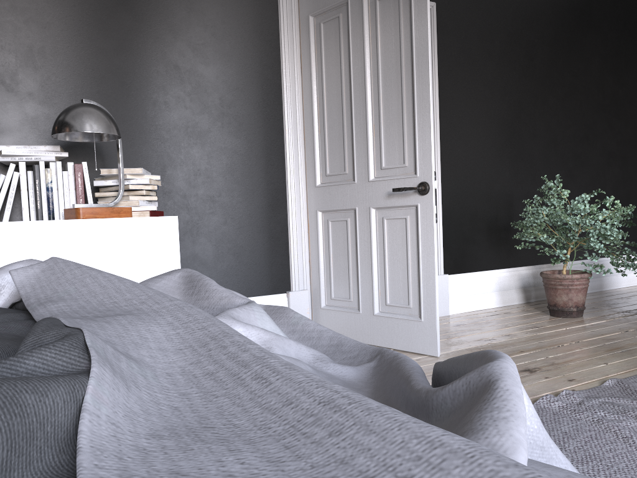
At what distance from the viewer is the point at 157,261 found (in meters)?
2.80

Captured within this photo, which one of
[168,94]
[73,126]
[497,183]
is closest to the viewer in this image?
[73,126]

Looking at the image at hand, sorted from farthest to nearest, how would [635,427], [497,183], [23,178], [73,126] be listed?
1. [497,183]
2. [23,178]
3. [73,126]
4. [635,427]

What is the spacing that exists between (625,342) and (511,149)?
2.11 metres

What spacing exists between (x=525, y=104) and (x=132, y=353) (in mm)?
5056

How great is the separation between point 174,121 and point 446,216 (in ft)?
7.59

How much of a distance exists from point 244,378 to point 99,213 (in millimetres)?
2427

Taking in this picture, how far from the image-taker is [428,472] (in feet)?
0.93

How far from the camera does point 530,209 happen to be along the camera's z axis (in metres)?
4.40

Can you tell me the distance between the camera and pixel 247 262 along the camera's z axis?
3739mm

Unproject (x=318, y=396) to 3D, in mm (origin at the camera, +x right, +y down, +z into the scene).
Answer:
(0, 110, 414)

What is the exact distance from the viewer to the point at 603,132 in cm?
552

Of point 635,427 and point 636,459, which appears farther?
point 635,427

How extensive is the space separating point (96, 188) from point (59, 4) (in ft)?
3.47

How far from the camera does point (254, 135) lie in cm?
373

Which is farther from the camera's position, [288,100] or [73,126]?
[288,100]

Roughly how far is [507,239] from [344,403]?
4.83m

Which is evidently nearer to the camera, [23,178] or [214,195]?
[23,178]

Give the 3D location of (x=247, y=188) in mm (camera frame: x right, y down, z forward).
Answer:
(-476, -412, 3722)

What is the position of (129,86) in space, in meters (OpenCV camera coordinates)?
(-1.14, -0.99, 3.34)

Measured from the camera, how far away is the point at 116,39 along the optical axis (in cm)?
329

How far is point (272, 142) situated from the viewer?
150 inches

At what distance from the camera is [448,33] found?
452cm
